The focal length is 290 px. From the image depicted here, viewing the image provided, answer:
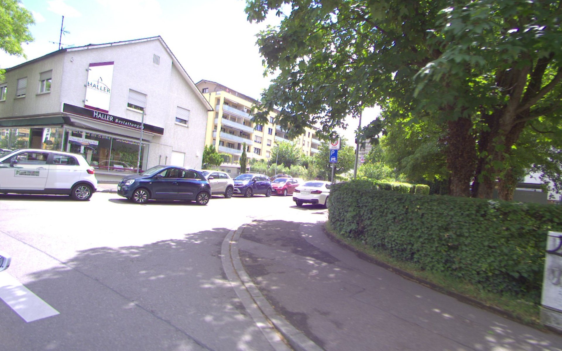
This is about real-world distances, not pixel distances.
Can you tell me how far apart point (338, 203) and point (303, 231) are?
126cm

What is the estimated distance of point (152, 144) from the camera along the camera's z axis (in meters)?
19.8

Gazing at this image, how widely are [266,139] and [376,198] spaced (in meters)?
65.7

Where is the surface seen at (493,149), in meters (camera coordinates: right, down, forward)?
(4.94, -0.77, 6.76)

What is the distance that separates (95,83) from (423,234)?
18234mm

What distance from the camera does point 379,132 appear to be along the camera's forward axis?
4.90 m

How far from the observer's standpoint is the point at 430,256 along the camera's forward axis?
4818 mm

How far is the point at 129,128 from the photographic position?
17897mm

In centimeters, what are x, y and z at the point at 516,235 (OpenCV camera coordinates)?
(323, 69, 398)

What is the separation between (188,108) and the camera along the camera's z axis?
72.3ft

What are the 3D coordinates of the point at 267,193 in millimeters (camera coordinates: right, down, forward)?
(-1054, 719, 21053)

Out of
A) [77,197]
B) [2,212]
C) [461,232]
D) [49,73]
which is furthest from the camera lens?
[49,73]

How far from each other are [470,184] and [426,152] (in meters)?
5.70

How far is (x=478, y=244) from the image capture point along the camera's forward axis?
427 centimetres

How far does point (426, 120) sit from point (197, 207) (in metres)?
9.54

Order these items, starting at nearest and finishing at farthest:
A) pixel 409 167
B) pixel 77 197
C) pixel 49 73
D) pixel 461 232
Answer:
pixel 461 232, pixel 77 197, pixel 409 167, pixel 49 73

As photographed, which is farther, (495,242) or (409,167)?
(409,167)

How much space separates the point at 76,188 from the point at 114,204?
1252 mm

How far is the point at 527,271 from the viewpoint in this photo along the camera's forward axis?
389 cm

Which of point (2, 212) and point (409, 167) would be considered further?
point (409, 167)

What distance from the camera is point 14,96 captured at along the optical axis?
18657 millimetres

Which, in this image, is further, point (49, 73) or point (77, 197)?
point (49, 73)

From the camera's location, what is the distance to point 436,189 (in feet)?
86.1
